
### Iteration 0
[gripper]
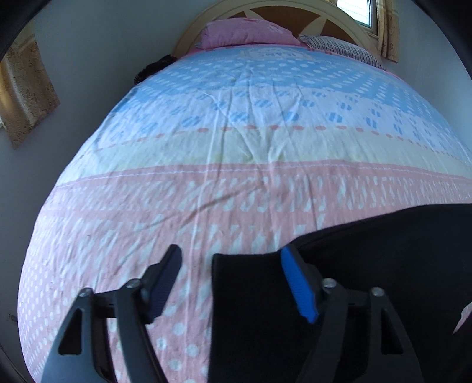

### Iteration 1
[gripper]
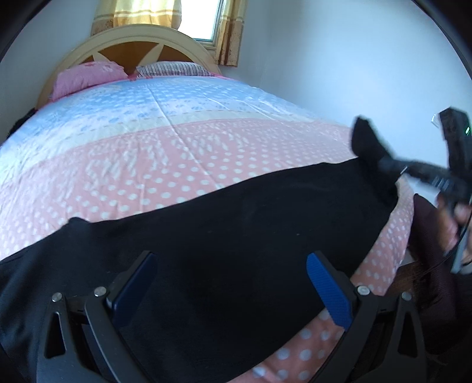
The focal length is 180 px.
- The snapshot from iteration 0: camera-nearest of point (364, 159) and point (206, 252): point (206, 252)

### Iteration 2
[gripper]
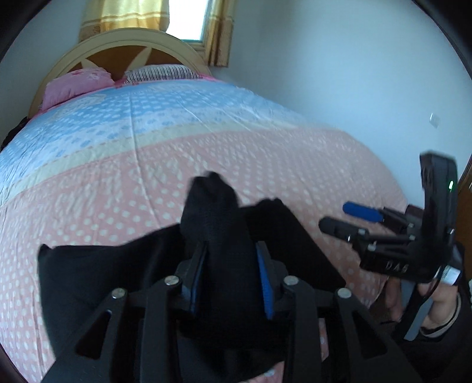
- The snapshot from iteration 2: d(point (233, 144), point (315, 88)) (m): 1.520
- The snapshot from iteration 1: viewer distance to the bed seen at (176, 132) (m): 0.314
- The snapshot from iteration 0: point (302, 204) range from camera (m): 0.127
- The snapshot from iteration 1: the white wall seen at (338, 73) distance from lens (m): 1.106
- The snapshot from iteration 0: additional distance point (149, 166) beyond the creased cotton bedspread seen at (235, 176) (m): 0.024
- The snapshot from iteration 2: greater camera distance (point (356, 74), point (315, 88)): point (315, 88)
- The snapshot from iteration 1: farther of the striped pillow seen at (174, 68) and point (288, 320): striped pillow seen at (174, 68)
